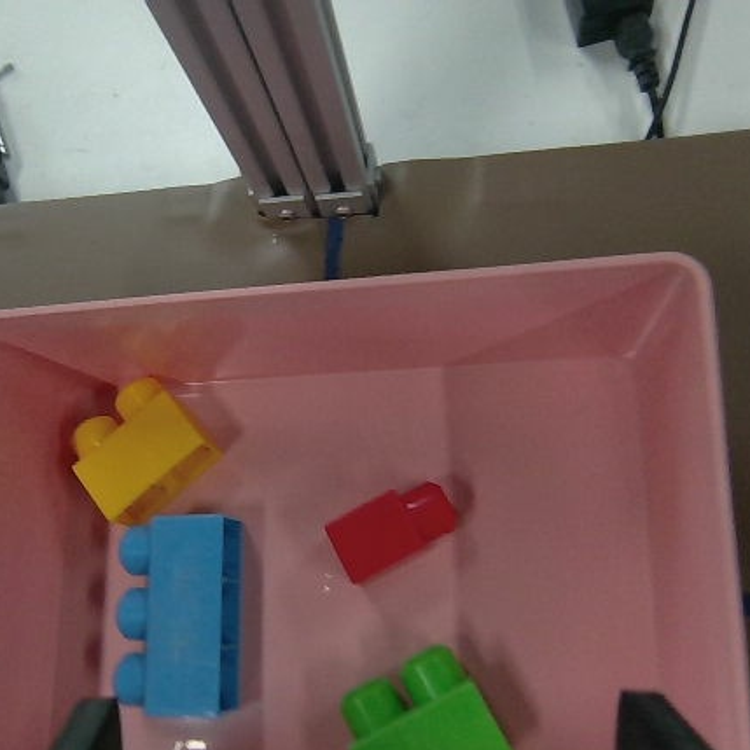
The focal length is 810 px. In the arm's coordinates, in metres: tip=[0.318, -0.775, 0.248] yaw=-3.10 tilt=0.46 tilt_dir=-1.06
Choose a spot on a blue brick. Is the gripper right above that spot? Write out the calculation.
Blue brick: pixel (186, 616)
Spot straight below the gripper: (442, 685)
Gap right in the image ≈ -0.118 m
Gap up in the image ≈ 0.034 m
Image right, in the arm's axes = (cos(yaw), sin(yaw)) = (cos(-3.10), sin(-3.10)) = (-0.999, -0.042)
Image up, in the arm's axes = (-sin(yaw), cos(yaw)) = (0.042, -0.999)
Move = gap right × image right + gap up × image up = -0.118 × (-0.999, -0.042) + 0.034 × (0.042, -0.999) = (0.119, -0.029) m
Goal = tip + move = (0.318, -0.775) + (0.119, -0.029) = (0.437, -0.804) m
Length of the move = √(0.119² + (-0.029)²) = 0.122 m
Lined up (within 0.02 m)? 0.122 ≥ 0.02, so no
